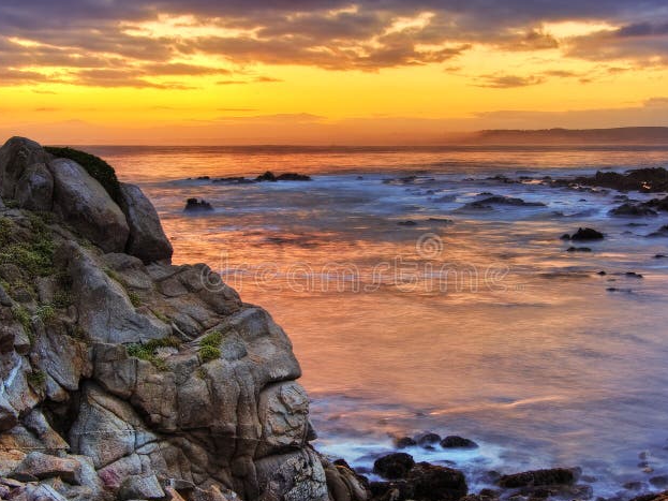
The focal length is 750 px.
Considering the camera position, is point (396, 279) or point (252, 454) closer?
point (252, 454)

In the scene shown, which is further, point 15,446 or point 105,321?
point 105,321

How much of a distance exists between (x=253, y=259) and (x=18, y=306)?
26.0 metres

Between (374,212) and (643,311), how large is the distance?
34.7 meters

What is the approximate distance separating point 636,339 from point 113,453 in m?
15.9

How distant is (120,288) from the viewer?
1097cm

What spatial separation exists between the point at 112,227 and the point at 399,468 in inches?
244

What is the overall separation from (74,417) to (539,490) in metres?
7.16

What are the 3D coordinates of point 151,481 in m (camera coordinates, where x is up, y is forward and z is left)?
(-2.43, 7.99, 1.92)

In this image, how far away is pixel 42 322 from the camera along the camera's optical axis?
9.55m

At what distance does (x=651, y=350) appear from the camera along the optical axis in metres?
19.3

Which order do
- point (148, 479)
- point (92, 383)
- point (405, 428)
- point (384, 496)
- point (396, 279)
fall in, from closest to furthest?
point (148, 479) → point (92, 383) → point (384, 496) → point (405, 428) → point (396, 279)

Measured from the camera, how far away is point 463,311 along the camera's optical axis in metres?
23.8

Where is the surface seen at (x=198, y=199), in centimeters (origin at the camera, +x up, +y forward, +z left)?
(461, 6821, 1211)

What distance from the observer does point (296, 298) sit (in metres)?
25.4

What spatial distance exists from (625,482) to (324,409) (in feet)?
19.8

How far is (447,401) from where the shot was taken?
15.9 m

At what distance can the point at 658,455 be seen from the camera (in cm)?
1317

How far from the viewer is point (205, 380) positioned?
9.98 m

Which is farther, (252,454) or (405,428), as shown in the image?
(405,428)

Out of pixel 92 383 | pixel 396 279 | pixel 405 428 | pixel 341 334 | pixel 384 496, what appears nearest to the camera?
pixel 92 383

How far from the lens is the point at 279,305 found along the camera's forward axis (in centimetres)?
2442

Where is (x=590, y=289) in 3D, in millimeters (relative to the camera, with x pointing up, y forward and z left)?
(-1407, 27117, -9341)
